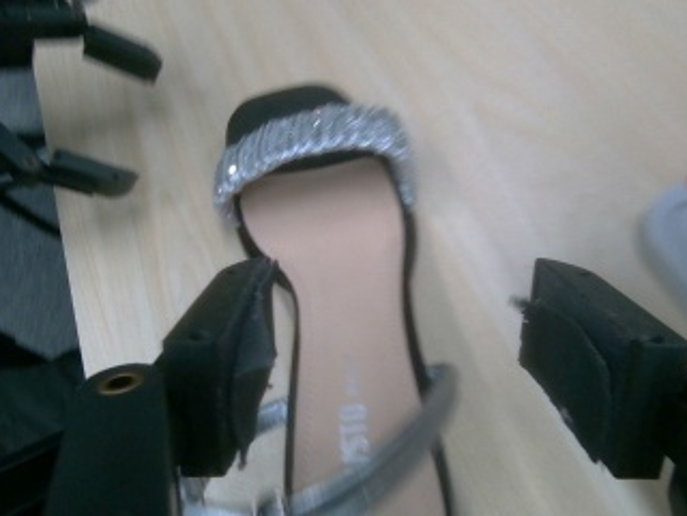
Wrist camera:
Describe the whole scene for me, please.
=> A sandal with a tan insole and a sparkly silver toe strap lies on a light wood-grain surface, with a loose silver strap across its lower part. Black gripper jaws come in from the left and right, and more black hardware shows at the upper left. Part of a pale grey object is at the right edge.
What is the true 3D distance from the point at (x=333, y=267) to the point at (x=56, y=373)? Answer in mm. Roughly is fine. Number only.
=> 254
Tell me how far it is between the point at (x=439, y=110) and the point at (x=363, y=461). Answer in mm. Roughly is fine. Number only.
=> 179
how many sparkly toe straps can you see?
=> One
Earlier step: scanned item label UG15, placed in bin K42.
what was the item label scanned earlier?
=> The scanned item label was UG15.
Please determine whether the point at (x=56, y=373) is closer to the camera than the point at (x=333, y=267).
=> no
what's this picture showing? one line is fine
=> A wrist-camera view of a strappy open-toe shoe on a pale wooden surface between two black gripper jaws.
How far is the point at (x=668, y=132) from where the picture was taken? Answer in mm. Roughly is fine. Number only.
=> 218
